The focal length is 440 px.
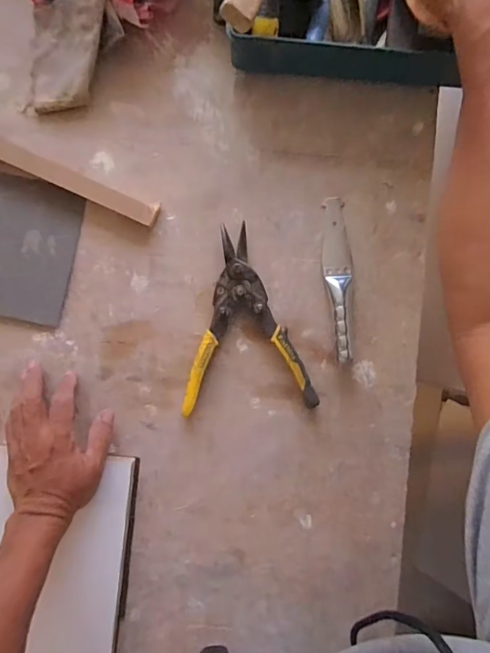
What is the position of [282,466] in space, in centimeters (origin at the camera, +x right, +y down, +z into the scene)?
(4.7, 17.7, 55.1)

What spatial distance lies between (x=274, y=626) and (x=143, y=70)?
70.7cm

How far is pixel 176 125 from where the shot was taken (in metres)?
0.54

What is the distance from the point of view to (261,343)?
54.0 cm

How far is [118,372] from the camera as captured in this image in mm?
542

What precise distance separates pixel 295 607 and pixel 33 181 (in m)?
0.62

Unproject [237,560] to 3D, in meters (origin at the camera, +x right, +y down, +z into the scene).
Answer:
(-0.010, 0.294, 0.549)

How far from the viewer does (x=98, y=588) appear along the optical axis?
50.0 centimetres

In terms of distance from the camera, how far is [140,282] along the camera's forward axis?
0.54 metres

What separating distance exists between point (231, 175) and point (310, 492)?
0.41 meters

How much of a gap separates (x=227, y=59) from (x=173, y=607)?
67.6cm

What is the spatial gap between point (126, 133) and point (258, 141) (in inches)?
6.31

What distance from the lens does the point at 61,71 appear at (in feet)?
1.69

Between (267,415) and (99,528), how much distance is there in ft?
0.77

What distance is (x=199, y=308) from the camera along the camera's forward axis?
1.782 feet

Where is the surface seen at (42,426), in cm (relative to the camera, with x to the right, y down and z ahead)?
(-22.5, 11.1, 48.6)

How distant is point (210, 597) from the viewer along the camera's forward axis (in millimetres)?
544

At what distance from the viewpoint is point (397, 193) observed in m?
0.55
